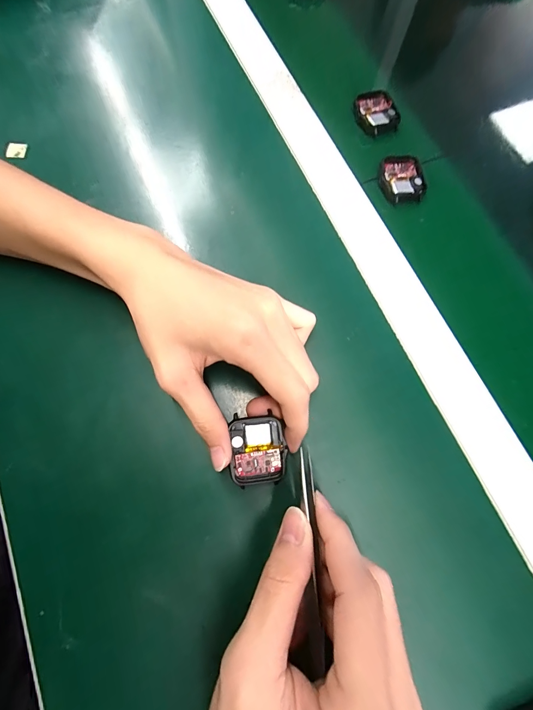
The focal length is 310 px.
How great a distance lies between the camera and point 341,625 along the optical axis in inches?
5.02

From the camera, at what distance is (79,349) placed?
0.748 feet

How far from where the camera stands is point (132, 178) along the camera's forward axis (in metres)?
0.276

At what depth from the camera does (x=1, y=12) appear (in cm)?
33.3

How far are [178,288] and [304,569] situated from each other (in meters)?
0.168

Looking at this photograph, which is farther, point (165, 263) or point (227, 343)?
point (165, 263)

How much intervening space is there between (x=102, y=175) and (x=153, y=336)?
19.3 cm

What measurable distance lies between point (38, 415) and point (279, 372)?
17.5 cm

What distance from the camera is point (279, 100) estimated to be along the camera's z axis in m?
0.318

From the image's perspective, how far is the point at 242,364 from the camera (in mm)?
172

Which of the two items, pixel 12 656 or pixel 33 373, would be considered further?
pixel 12 656

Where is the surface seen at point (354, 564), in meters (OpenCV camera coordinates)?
(0.040, 0.095, 0.139)

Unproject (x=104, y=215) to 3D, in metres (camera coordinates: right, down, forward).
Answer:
(-0.115, -0.100, 0.221)

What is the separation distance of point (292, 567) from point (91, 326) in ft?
0.683

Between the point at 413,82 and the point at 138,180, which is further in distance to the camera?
the point at 413,82

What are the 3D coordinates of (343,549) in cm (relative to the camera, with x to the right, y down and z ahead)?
(3.6, 9.1, 14.5)

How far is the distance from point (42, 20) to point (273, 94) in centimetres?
25.9

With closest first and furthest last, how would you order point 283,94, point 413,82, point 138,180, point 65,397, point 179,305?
point 179,305 → point 65,397 → point 138,180 → point 283,94 → point 413,82

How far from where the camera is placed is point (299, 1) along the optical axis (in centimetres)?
36.0

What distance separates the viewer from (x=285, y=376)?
0.570ft

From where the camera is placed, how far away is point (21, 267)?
0.788 ft

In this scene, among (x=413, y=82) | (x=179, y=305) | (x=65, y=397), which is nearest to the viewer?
(x=179, y=305)

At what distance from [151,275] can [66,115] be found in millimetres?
234
